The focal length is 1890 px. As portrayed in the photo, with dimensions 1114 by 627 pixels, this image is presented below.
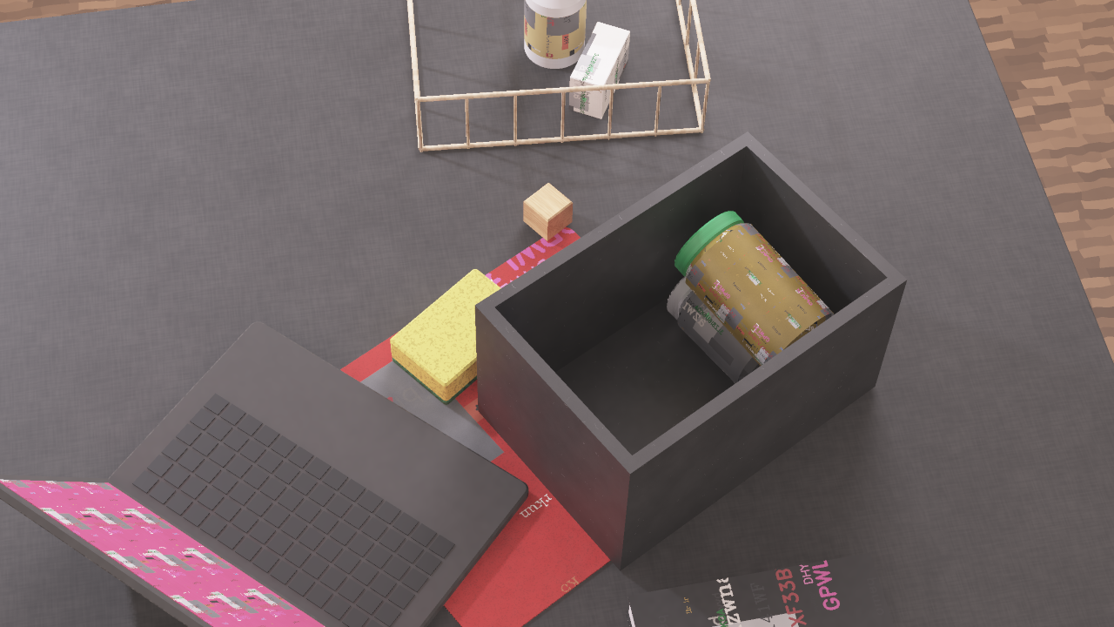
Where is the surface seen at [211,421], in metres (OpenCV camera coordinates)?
(-0.305, 0.096, 1.669)

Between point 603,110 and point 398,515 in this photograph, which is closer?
point 398,515

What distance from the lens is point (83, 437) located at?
65.90 inches

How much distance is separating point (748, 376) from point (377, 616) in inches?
14.40

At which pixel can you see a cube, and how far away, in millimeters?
(547, 212), 1778 millimeters

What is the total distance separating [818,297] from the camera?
5.311 ft

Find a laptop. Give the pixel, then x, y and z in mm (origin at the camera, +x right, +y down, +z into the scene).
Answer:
(284,501), at (-235, 161, 1626)

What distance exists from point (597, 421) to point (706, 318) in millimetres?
231

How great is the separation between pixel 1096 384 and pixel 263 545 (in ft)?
2.50

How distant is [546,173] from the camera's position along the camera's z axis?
1.85 meters

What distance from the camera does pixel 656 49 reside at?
1.94m

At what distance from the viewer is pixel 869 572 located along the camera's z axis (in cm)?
157.9

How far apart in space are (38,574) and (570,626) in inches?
17.79

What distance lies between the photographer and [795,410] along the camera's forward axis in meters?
1.62

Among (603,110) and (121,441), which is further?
(603,110)

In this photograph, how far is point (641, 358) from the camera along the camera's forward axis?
1725mm

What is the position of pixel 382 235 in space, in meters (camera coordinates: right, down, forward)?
(-0.166, -0.074, 1.802)

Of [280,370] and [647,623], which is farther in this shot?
[280,370]

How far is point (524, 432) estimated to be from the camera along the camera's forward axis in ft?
5.32
